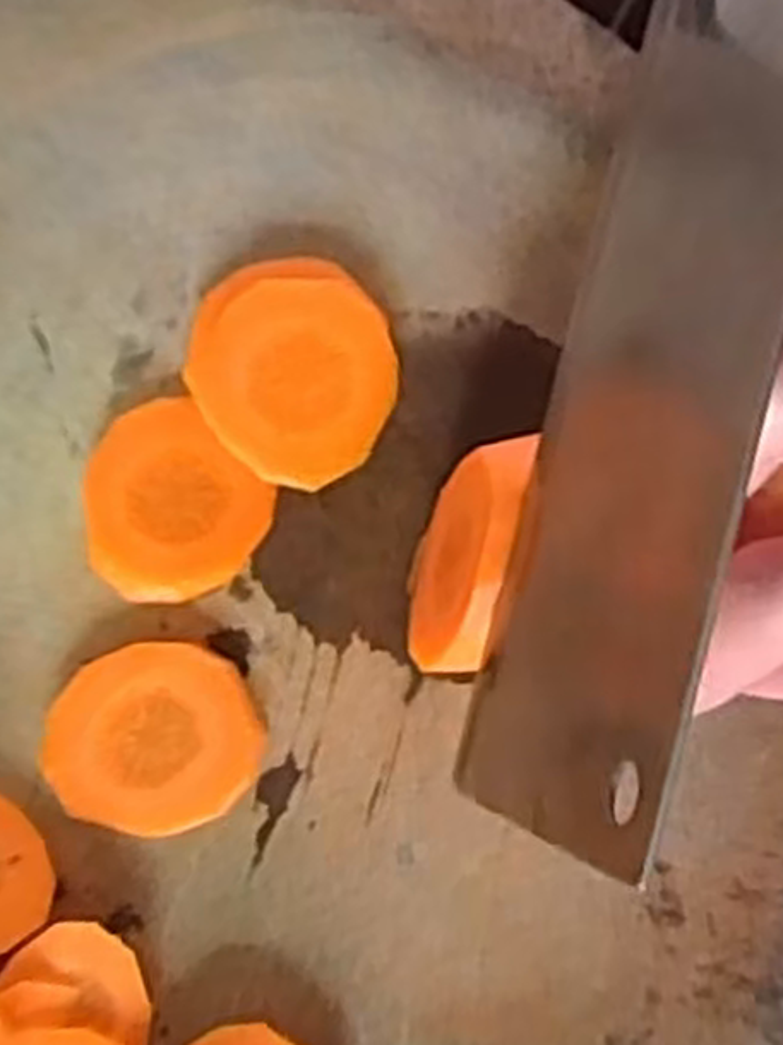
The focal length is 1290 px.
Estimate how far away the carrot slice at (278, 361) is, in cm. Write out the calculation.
Edge pixels: (292, 257), (292, 489)
Real size ≈ 5.1 cm
Size in the image = 489 − 257 = 232 px
Depth = focal length × real size ÷ size in the image = 1290 × 5.1 ÷ 232 = 28.4 cm
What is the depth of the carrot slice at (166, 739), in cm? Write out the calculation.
Edge pixels: (40, 743), (266, 742)
Real size ≈ 4.8 cm
Size in the image = √((266 − 40)² + (743 − 742)²) = 226 px
Depth = focal length × real size ÷ size in the image = 1290 × 4.8 ÷ 226 = 27.4 cm
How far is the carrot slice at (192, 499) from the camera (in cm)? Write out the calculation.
Edge pixels: (179, 396), (179, 603)
Real size ≈ 4.5 cm
Size in the image = 603 − 396 = 207 px
Depth = focal length × real size ÷ size in the image = 1290 × 4.5 ÷ 207 = 28.0 cm
